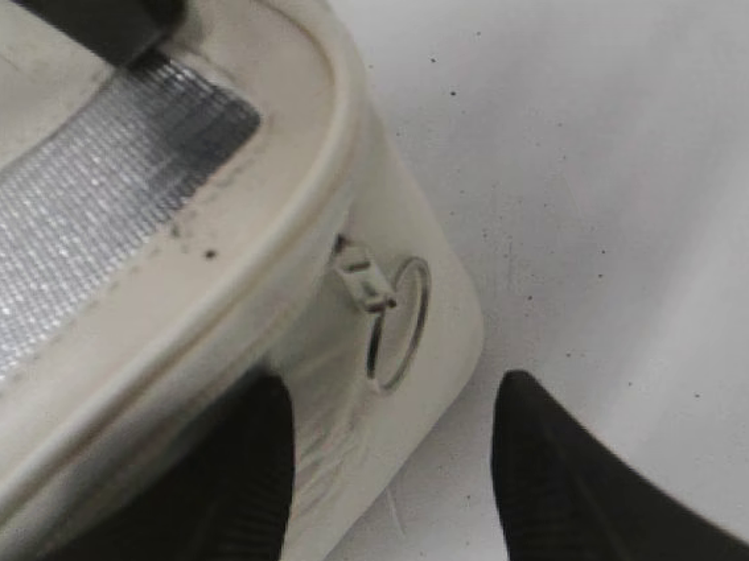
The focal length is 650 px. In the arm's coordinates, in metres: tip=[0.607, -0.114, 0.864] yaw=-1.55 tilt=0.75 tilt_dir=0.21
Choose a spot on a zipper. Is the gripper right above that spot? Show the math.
Zipper: pixel (369, 284)
Spot straight below the gripper: (436, 455)
Gap right in the image ≈ -0.002 m
Gap up in the image ≈ 0.024 m
Image right, in the arm's axes = (cos(yaw), sin(yaw)) = (cos(-1.55), sin(-1.55)) = (0.021, -1.000)
Image up, in the arm's axes = (-sin(yaw), cos(yaw)) = (1.000, 0.021)
Move = gap right × image right + gap up × image up = -0.002 × (0.021, -1.000) + 0.024 × (1.000, 0.021) = (0.024, 0.003) m
Target = tip + move = (0.607, -0.114) + (0.024, 0.003) = (0.631, -0.111) m
Length of the move = √(0.024² + 0.003²) = 0.024 m
Lined up (within 0.02 m)? 0.024 ≥ 0.02, so no
